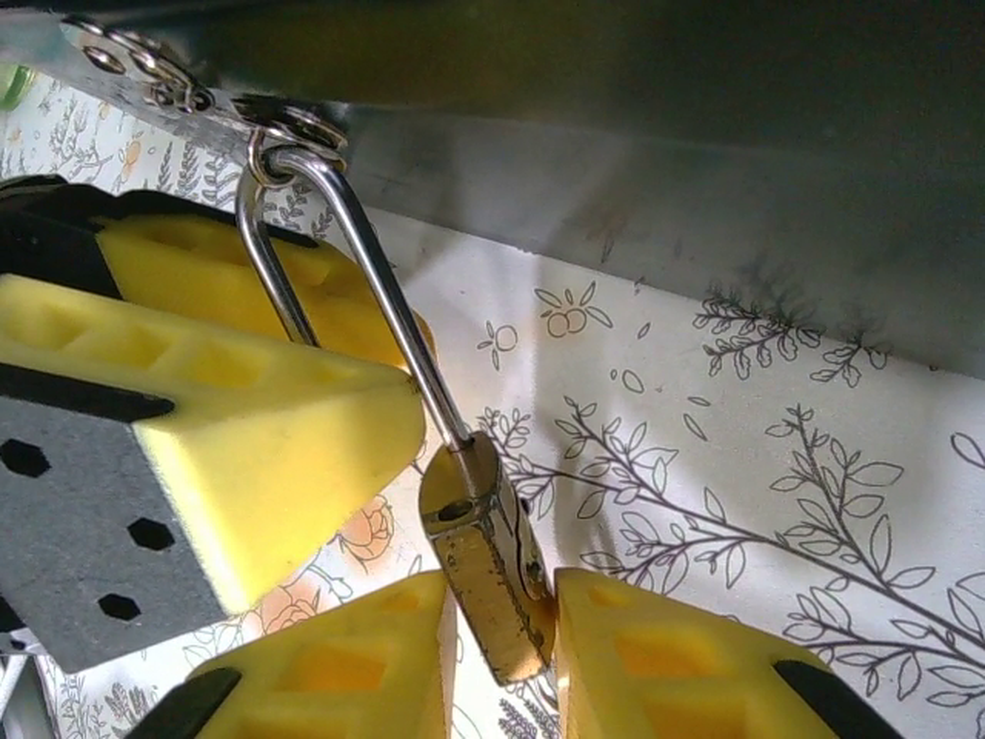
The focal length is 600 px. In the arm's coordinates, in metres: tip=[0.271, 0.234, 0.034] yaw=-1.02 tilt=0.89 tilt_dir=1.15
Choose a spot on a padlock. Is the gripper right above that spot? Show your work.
Padlock: at (488, 571)
Spot straight below the gripper: (504, 598)
Offset right in the picture ≈ 0.006 m, ignoring height (the point only appears left of the landing spot because of the viewpoint)
Offset up in the picture ≈ 0.004 m
Picture right, in the arm's axes = (cos(yaw), sin(yaw)) = (cos(-1.02), sin(-1.02)) = (0.523, -0.852)
Picture up, in the arm's axes = (-sin(yaw), cos(yaw)) = (0.852, 0.523)
Move = offset right × picture right + offset up × picture up = 0.006 × (0.523, -0.852) + 0.004 × (0.852, 0.523) = (0.007, -0.003) m
New position = tip + move = (0.271, 0.234) + (0.007, -0.003) = (0.278, 0.231) m
Distance to move = √(0.007² + (-0.003)²) = 0.008 m
Lined up (within 0.02 m)? 0.008 < 0.02, so yes
